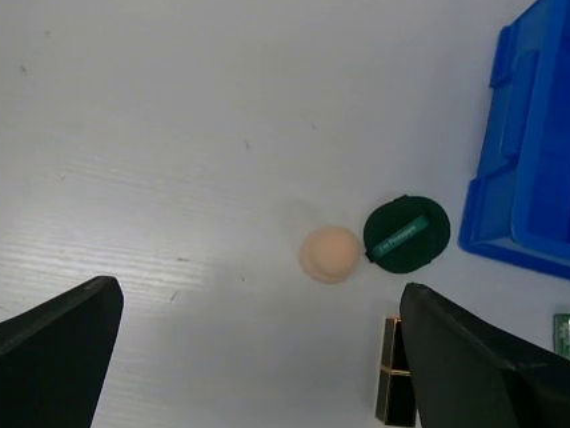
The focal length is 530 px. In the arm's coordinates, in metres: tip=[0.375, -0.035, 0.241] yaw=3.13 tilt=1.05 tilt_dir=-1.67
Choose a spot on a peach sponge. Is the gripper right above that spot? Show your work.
Peach sponge: at (328, 255)
Where the gripper would land: (224, 306)
Gap right in the picture ≈ 0.071 m
Gap up in the picture ≈ 0.036 m
Picture right, in the arm's axes = (cos(yaw), sin(yaw)) = (cos(3.13), sin(3.13)) = (-1.000, 0.012)
Picture up, in the arm's axes = (-sin(yaw), cos(yaw)) = (-0.012, -1.000)
Move = gap right × picture right + gap up × picture up = 0.071 × (-1.000, 0.012) + 0.036 × (-0.012, -1.000) = (-0.071, -0.035) m
New position = tip + move = (0.375, -0.035) + (-0.071, -0.035) = (0.304, -0.070) m
Distance to move = √((-0.071)² + (-0.035)²) = 0.079 m
Lined up (within 0.02 m)? 0.079 ≥ 0.02, so no
